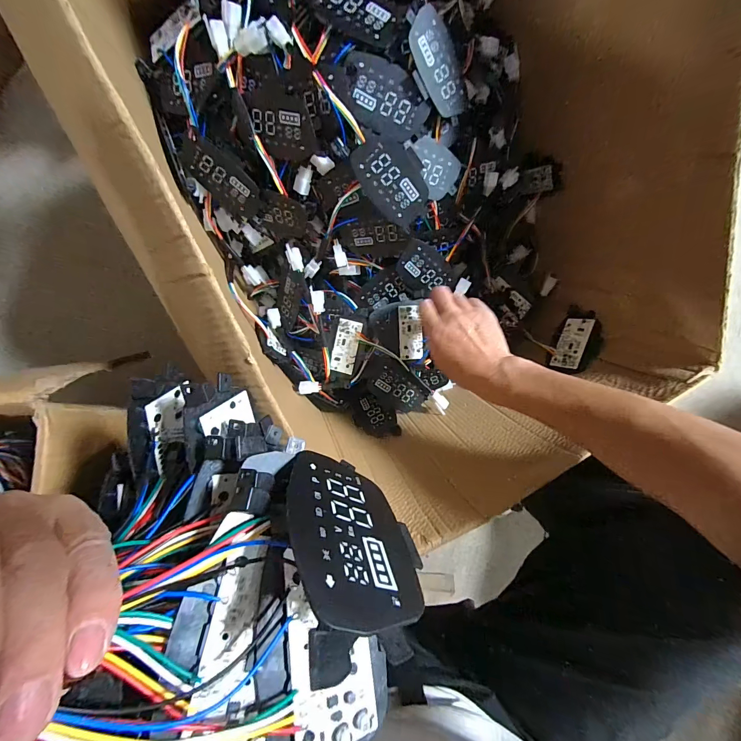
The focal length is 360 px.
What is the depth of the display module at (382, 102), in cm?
40.2
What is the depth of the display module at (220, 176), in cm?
45.8
